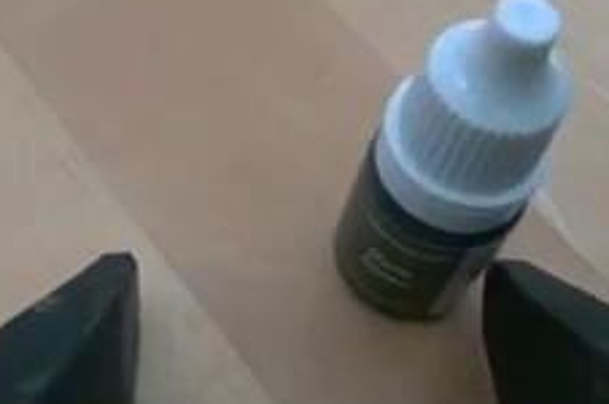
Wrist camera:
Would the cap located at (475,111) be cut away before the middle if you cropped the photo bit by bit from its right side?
yes
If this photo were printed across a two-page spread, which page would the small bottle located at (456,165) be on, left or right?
right
